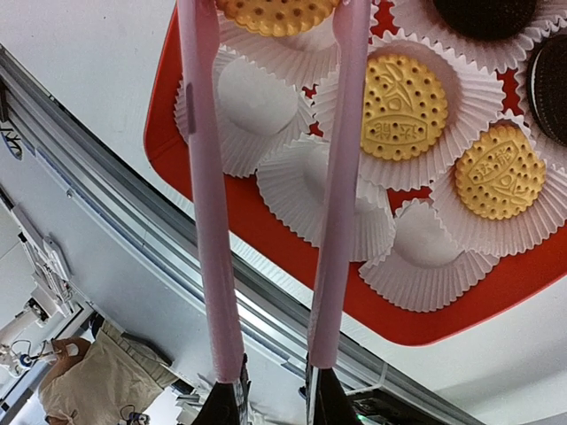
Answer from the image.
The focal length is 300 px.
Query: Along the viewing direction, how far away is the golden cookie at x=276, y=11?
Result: 9.3 cm.
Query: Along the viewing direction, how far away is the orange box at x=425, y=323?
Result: 15.1 cm.
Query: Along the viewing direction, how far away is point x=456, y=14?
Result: 8.6 cm.
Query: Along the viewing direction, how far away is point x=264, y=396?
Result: 45.8 cm.
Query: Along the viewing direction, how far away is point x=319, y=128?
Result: 13.3 cm.
